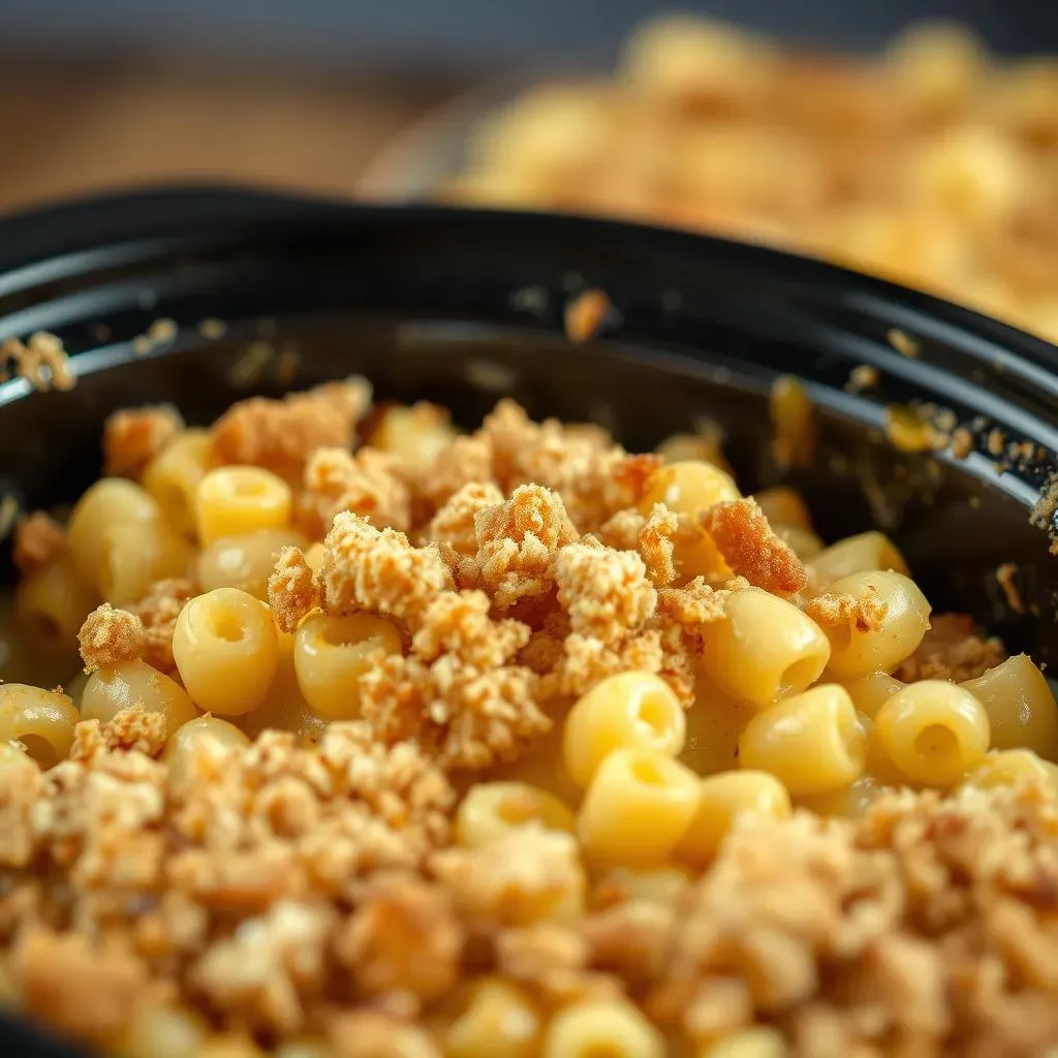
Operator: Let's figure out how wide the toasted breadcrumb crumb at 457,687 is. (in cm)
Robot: 1.8 centimetres.
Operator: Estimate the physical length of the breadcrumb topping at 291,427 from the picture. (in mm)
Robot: 18 millimetres.
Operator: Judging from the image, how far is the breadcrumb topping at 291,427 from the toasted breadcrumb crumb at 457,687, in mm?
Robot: 54 millimetres.
